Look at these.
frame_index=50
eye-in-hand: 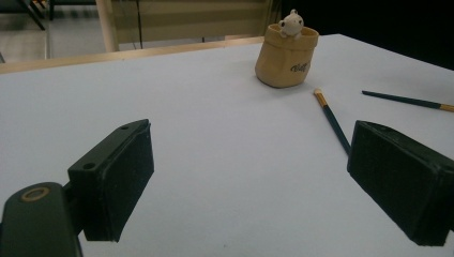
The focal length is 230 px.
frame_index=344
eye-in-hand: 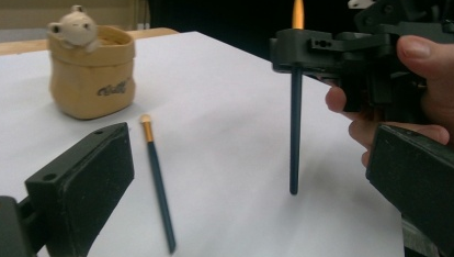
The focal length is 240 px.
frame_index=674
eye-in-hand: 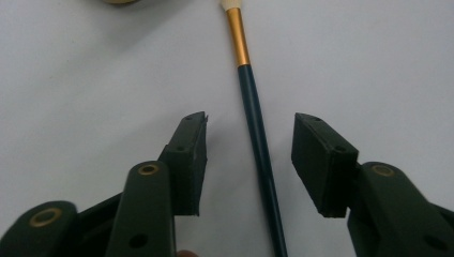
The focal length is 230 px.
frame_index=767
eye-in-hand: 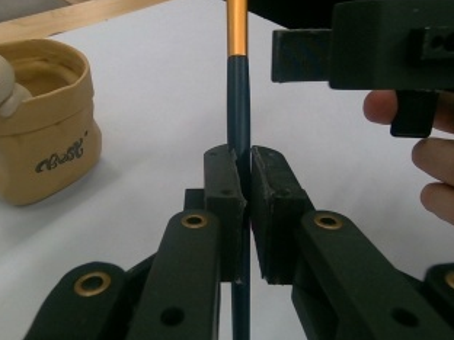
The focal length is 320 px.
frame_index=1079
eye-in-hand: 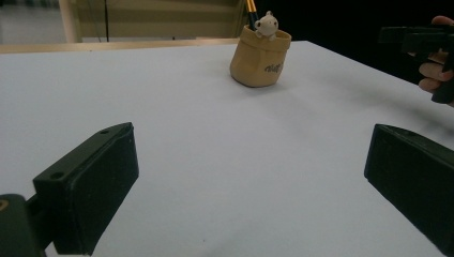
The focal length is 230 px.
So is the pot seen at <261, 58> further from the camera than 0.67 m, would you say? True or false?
false

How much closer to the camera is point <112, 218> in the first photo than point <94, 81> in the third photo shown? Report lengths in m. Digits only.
0.051

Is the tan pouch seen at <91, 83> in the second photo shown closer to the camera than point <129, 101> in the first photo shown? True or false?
true

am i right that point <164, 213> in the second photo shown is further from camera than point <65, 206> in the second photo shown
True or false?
true

